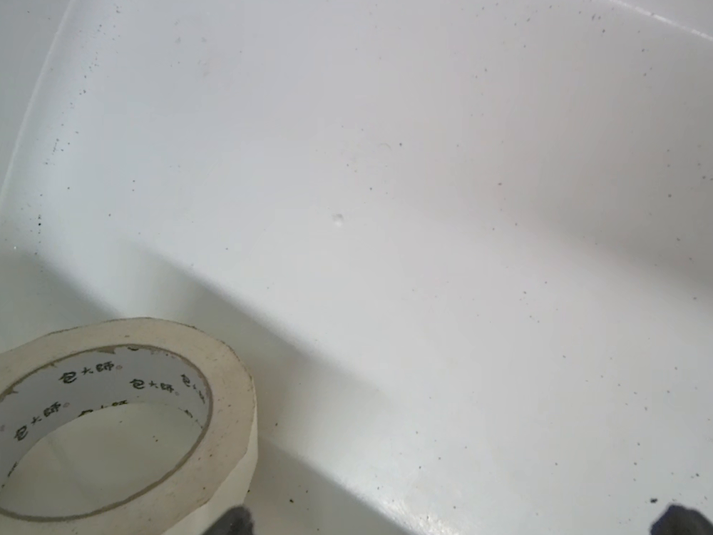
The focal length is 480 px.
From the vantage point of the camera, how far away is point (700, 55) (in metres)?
0.18

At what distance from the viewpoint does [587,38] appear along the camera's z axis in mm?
200

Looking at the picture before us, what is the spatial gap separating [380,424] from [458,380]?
4.5cm

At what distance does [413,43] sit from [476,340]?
0.464ft

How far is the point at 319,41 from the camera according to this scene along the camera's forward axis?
0.880 feet

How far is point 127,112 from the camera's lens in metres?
0.33

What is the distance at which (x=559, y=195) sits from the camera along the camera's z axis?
203mm

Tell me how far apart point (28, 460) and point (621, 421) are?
271 mm

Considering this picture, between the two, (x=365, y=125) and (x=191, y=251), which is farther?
(x=191, y=251)

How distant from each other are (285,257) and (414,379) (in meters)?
0.09

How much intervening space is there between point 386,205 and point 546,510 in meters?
0.15

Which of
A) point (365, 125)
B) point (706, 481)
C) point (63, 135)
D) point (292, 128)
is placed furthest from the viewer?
point (63, 135)

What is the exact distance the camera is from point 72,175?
34.9 centimetres

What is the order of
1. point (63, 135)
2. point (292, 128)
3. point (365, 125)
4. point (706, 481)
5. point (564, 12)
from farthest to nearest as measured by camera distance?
point (63, 135) → point (292, 128) → point (365, 125) → point (564, 12) → point (706, 481)

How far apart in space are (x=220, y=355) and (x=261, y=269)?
0.154 feet

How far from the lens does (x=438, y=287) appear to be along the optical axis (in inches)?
8.95

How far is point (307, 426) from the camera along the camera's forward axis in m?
0.26

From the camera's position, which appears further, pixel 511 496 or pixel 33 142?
pixel 33 142

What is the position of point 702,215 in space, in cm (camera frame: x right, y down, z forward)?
(14.3, -2.1, 17.4)

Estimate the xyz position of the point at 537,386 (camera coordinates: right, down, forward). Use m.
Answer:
(0.081, 0.050, 0.203)

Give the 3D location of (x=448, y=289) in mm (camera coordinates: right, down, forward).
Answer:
(45, 10, 225)

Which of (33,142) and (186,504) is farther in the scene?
(33,142)

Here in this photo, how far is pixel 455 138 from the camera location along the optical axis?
0.748 feet
